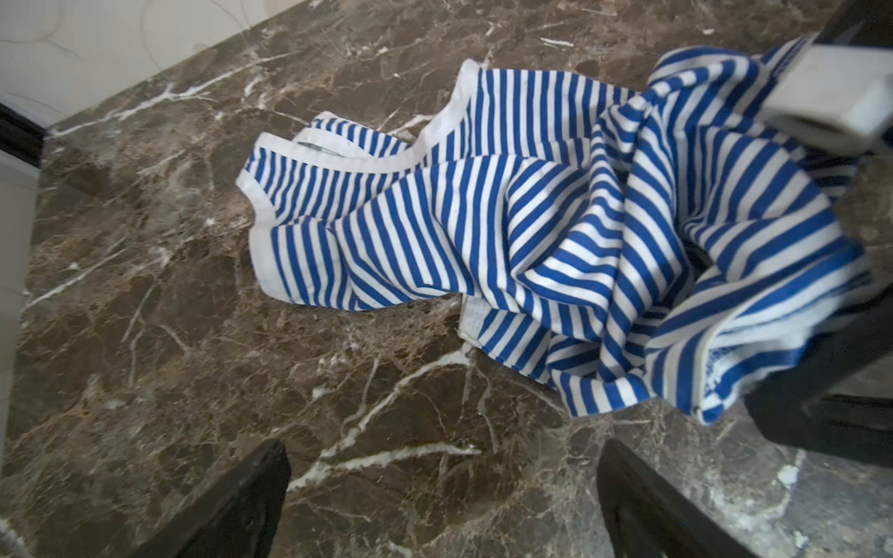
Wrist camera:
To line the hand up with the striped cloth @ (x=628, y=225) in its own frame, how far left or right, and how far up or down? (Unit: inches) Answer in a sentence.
To line the gripper up with the striped cloth @ (x=628, y=225) in its own frame, it should move 3.2in right and 1.8in up.
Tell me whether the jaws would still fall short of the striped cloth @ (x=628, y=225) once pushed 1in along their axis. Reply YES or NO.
YES
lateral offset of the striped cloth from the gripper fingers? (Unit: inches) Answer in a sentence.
Seen from the wrist camera, the striped cloth is offset from the fingertips by 3.2in right.
